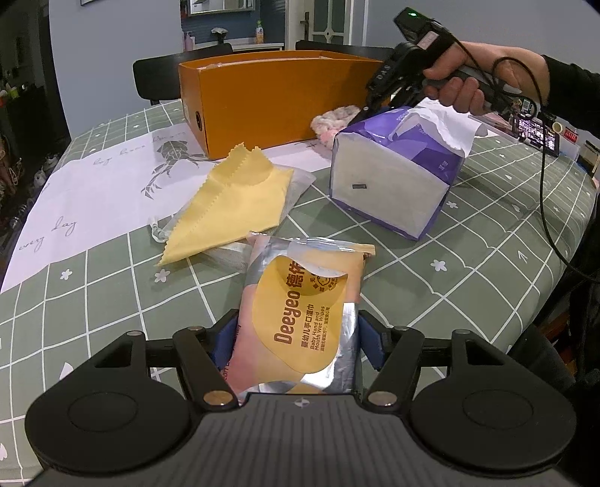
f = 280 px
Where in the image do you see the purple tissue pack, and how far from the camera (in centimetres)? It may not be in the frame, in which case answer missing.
column 398, row 176, 19.5 centimetres
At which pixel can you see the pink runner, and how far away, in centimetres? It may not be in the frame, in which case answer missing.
missing
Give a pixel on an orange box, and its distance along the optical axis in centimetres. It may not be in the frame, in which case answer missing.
column 273, row 100, 30.4 centimetres
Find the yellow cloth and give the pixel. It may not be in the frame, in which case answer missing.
column 233, row 209
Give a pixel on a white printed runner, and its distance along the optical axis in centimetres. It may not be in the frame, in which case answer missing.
column 93, row 176, 31.3 centimetres
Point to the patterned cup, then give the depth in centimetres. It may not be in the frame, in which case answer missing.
missing
